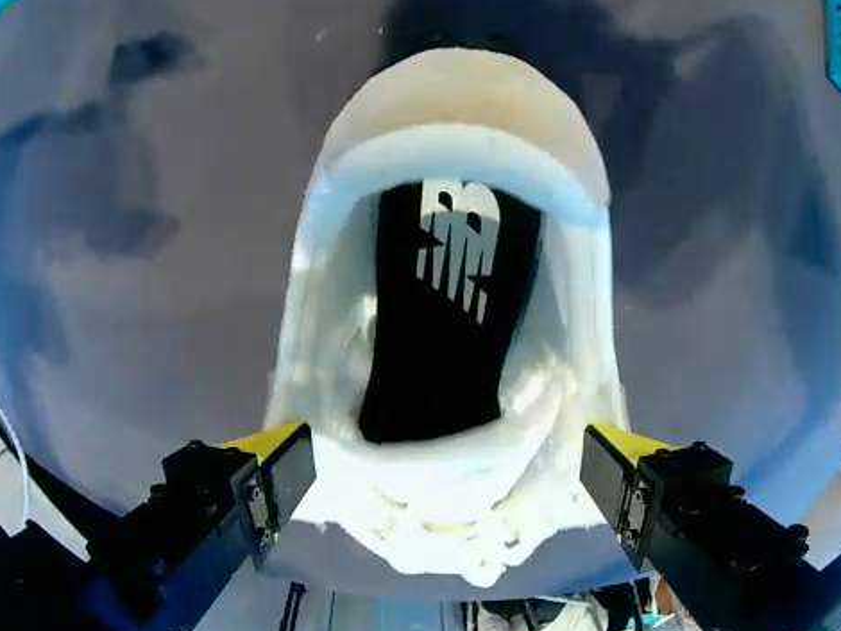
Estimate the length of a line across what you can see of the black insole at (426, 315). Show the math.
Actual span ≈ 5.4 cm
Edges: (377, 311), (518, 324)
Apparent span = √((518 − 377)² + (324 − 311)²) = 142 px
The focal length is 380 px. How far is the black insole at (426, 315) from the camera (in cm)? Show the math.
Distance = focal length × actual span / apparent span = 380 × 5.4 / 142 = 14.5 cm
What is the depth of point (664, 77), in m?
0.14
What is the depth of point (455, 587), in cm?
34.0
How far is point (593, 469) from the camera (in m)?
0.09
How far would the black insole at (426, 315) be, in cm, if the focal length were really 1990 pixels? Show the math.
Distance = focal length × actual span / apparent span = 1990 × 5.4 / 142 = 75.7 cm
